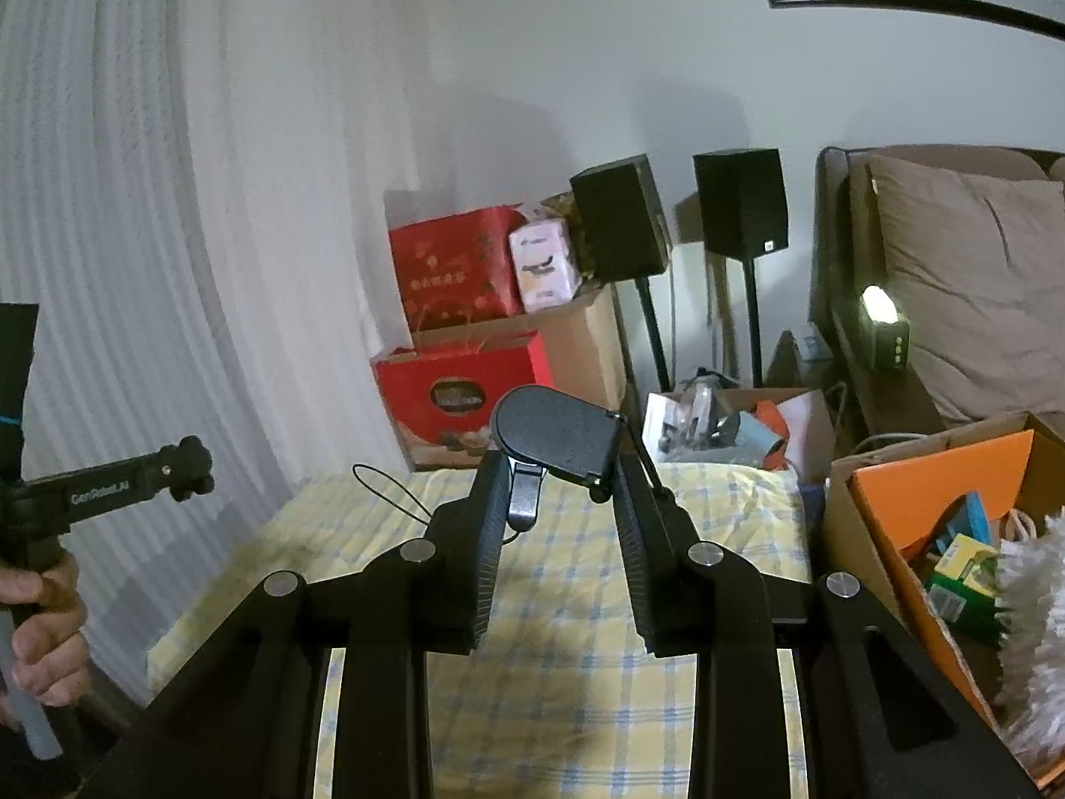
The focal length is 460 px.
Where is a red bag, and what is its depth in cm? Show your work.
Location: (456, 274)
Opposite edges: (454, 215), (472, 322)
Span in the image = √((472 − 454)² + (322 − 215)²) = 109 px
Actual span ≈ 20.1 cm
Distance = focal length × actual span / span in the image = 460 × 20.1 / 109 = 84.8 cm
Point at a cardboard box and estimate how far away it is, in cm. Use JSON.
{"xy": [901, 488], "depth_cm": 29.0}
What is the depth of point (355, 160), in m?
0.77
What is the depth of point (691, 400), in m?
0.80
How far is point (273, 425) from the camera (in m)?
0.56
